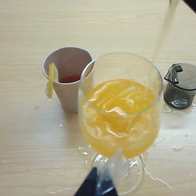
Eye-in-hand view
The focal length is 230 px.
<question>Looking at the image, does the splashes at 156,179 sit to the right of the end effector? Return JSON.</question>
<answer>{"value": true}</answer>
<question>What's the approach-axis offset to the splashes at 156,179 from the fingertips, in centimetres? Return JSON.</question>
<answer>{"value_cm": 15.3}</answer>
